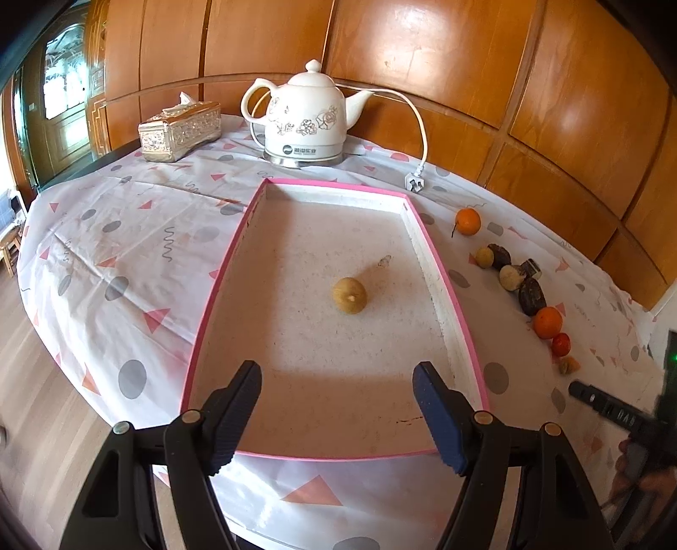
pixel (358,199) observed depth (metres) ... 0.31
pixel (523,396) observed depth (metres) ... 0.18
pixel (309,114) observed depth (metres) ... 0.34
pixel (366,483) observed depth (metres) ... 0.13
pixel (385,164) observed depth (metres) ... 0.47
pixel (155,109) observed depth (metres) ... 0.55
